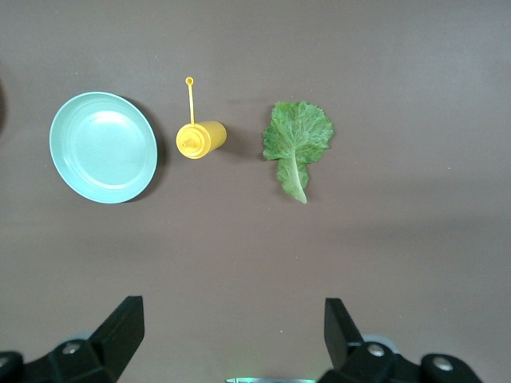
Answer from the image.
In cm, what is the displacement from the camera's optical center to the yellow squeeze bottle? Use the axes x right, y down, z forward.
(-7.4, -6.8, 40.4)
Give me the position of the green lettuce leaf, taking the gripper's closed fingertip point as the reference, in cm along the camera axes (x right, y down, z forward).
(7.8, -14.8, 35.9)
